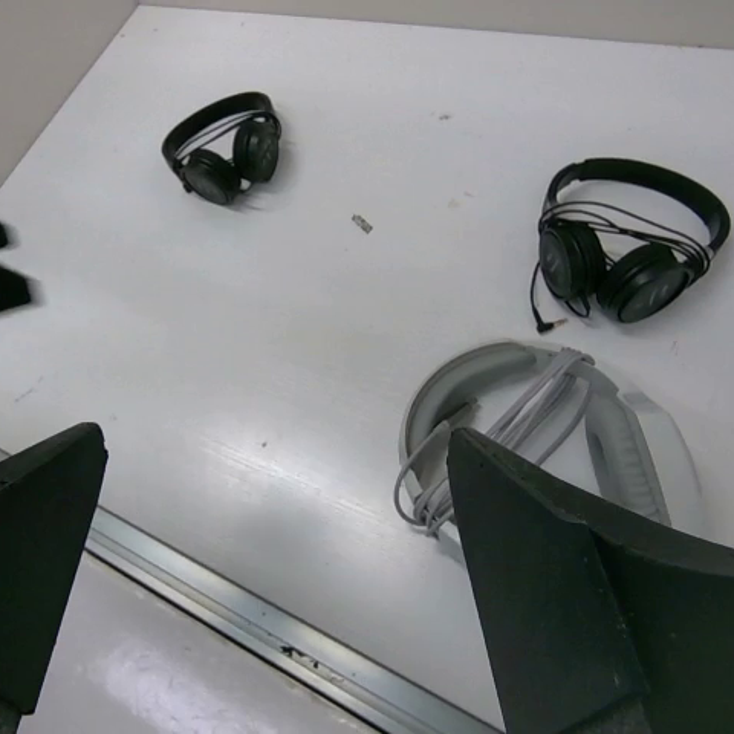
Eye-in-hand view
Q1. If someone blew on the white headphones from the side facing away from the middle of the photo, which way would it drift in the image, left or right?
A1. Left.

Q2. Would a gripper moving from the padded earcup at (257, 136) to the white headphones need to go leftward in the frame?
A2. No.

